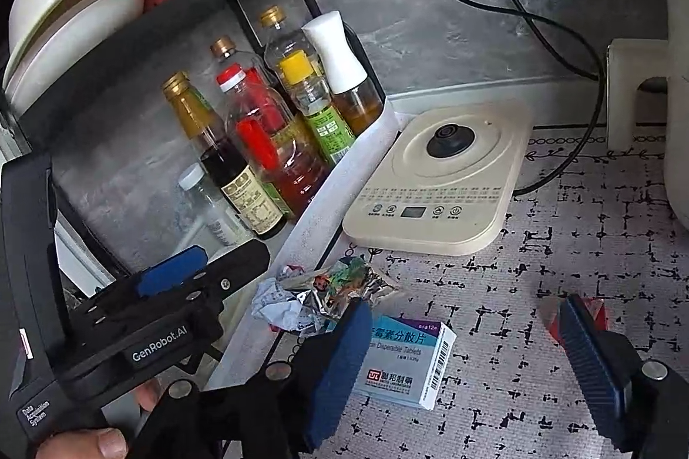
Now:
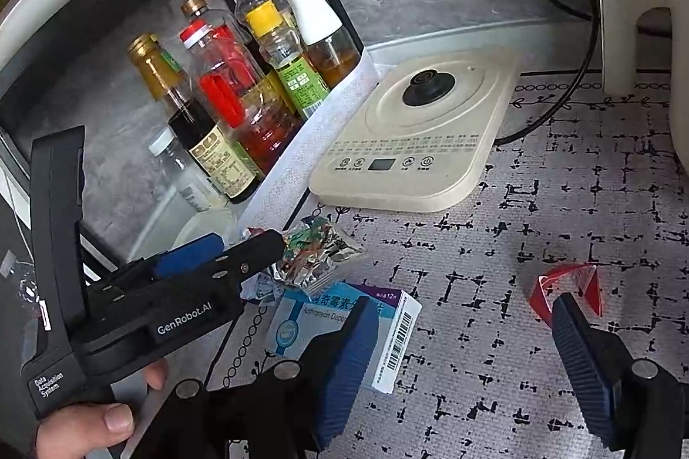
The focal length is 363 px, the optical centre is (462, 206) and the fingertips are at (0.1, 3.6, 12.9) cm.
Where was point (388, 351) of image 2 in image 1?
[431, 374]
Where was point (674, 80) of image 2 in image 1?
[668, 143]
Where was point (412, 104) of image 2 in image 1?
[436, 155]
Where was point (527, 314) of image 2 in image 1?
[546, 340]
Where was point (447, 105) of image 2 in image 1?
[469, 158]
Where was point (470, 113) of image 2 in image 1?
[491, 167]
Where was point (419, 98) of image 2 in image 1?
[443, 150]
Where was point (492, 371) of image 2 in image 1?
[519, 388]
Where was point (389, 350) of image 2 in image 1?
[432, 373]
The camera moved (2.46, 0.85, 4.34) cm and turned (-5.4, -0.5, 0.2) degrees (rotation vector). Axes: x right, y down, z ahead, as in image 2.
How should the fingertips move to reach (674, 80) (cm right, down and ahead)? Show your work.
In image 1: (668, 143)
Lens distortion: too large to triangulate
Estimated depth ≈ 20.8 cm
Right of the camera ≈ 14.7 cm
Down from the camera ≈ -8.7 cm
From the fingertips = (right, down, depth) - fingertips = (14.7, -8.7, 20.8) - (0.1, 3.6, 12.9) = (14.6, -12.3, 7.9) cm
Would closing now pinch that exact spot? no
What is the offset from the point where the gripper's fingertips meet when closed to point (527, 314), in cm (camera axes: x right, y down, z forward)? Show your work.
In image 1: (546, 340)
Lens distortion: too large to triangulate
Estimated depth ≈ 20.6 cm
Right of the camera ≈ 3.9 cm
Down from the camera ≈ 6.4 cm
From the fingertips = (right, down, depth) - fingertips = (3.9, 6.4, 20.6) - (0.1, 3.6, 12.9) = (3.8, 2.8, 7.7) cm
Would closing now pinch that exact spot? no
